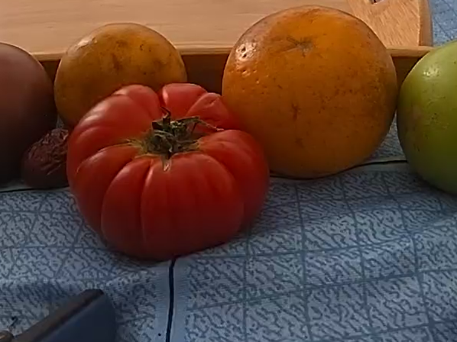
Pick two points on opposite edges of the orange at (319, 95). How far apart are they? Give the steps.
Actual span: about 6.5 cm
Edges: (265, 17), (364, 160)
Apparent span = sqrt((364 - 265)^2 + (160 - 17)^2) = 174 px
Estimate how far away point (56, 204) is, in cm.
18.7
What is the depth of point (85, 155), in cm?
16.9
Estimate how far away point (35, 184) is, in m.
0.195
